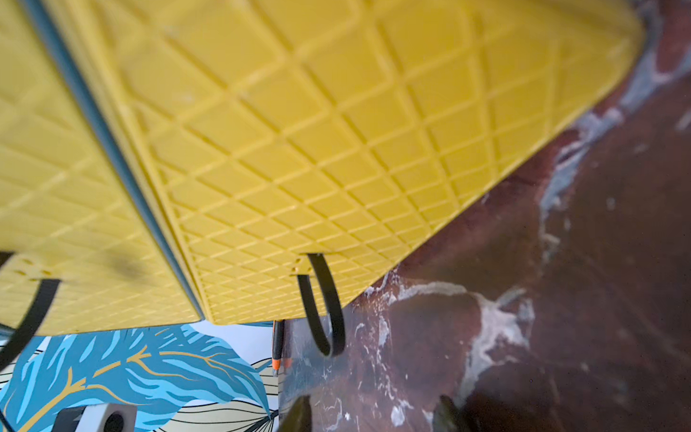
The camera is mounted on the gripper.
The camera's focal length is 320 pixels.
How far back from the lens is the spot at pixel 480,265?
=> 3 in
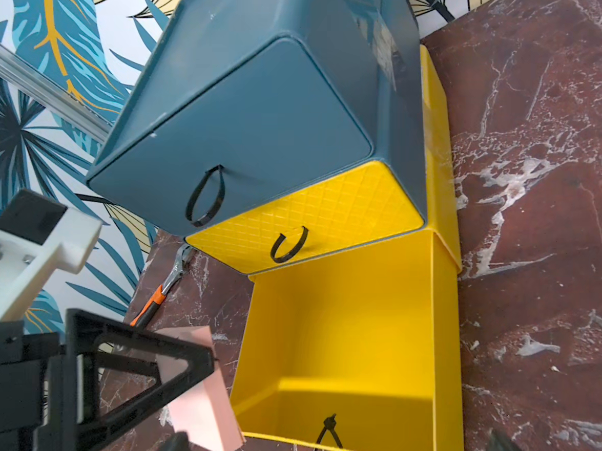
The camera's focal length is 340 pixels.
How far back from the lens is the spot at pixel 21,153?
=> 27 in
